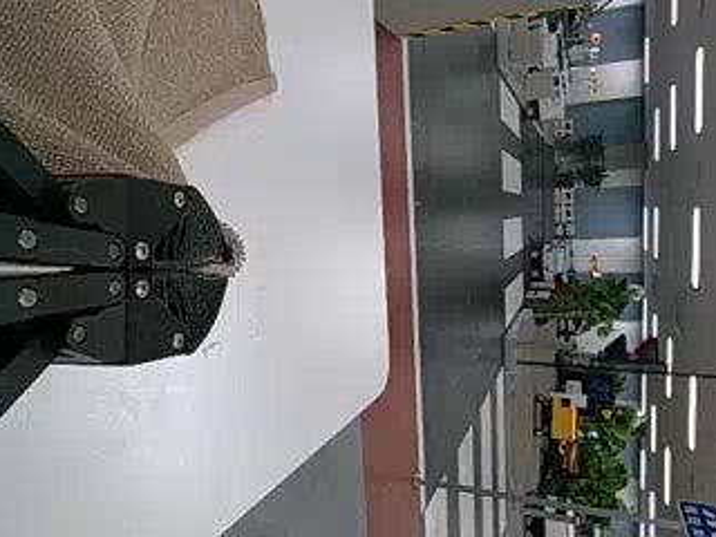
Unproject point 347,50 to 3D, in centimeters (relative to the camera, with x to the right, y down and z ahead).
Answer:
(-1.1, -24.3, 54.0)

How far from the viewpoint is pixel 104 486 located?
278 millimetres

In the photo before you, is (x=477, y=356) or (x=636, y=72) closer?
(x=477, y=356)

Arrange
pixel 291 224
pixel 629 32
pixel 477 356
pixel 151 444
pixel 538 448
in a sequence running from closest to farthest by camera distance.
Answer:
pixel 151 444 < pixel 291 224 < pixel 477 356 < pixel 538 448 < pixel 629 32

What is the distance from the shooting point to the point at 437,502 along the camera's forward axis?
3.68 metres

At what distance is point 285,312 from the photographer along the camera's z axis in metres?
0.43

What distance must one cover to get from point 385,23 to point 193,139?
2637 mm

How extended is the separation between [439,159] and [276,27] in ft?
11.50

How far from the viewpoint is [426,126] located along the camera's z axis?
138.25 inches

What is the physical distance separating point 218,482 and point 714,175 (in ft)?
25.65

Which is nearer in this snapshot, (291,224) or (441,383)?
(291,224)

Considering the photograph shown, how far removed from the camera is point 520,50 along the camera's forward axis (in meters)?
6.50

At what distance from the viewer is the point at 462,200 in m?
4.42

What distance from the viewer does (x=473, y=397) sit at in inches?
187.38

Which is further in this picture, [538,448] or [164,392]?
[538,448]

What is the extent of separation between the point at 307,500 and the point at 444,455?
242.2 centimetres

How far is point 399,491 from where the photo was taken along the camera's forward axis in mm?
3047

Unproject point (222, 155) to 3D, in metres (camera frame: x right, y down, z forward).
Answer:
(-0.099, -0.083, 0.362)

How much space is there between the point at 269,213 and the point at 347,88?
21.0 cm

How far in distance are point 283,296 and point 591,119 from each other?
13960mm

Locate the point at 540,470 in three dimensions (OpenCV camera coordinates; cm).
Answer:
(367.5, 408.4, 953.1)

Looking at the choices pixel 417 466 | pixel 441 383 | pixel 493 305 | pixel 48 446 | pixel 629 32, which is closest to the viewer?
pixel 48 446

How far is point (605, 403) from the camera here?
11.48m
